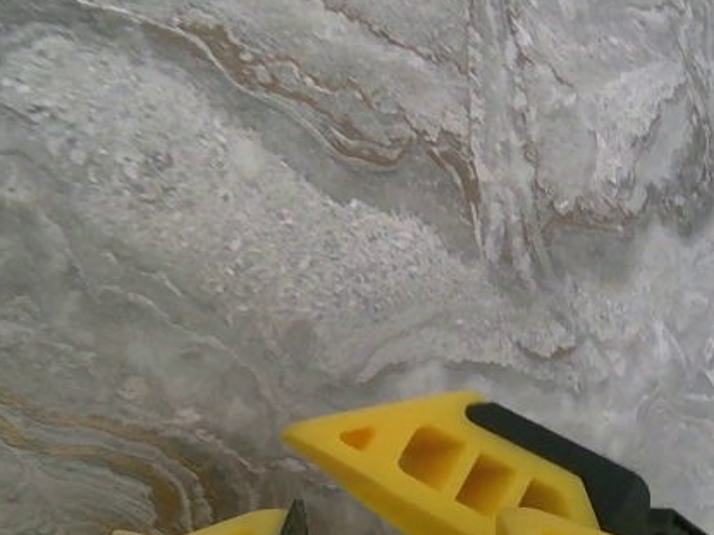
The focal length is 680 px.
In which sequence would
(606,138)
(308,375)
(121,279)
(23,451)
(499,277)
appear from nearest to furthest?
(23,451) < (121,279) < (308,375) < (499,277) < (606,138)

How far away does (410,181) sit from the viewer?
0.240 metres

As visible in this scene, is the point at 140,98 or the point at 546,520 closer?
the point at 546,520

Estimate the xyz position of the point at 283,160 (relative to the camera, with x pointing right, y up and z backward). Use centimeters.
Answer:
(-2.2, 3.2, -20.6)

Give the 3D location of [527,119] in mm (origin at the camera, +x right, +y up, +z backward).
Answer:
(75, 65, -296)

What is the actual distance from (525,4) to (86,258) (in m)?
0.241

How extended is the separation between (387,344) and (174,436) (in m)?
0.076

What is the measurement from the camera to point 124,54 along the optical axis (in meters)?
0.181

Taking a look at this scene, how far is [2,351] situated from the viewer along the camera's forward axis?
0.147 meters

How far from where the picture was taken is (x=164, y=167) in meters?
0.181

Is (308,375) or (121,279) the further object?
(308,375)

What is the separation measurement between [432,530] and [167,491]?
0.069 meters

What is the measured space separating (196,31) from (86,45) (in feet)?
0.111

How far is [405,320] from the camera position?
22.4cm

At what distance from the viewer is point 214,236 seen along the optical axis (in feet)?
0.610

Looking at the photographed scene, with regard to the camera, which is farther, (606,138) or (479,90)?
(606,138)

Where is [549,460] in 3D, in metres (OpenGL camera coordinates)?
(0.038, -0.038, -0.129)

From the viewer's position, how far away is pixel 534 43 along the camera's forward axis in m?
0.312

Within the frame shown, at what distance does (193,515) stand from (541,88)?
0.238 metres

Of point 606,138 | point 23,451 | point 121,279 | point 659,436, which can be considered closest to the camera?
point 23,451

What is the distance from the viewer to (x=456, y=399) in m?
0.138

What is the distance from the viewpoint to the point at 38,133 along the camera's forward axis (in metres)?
0.162

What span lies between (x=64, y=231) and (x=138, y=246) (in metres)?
0.018
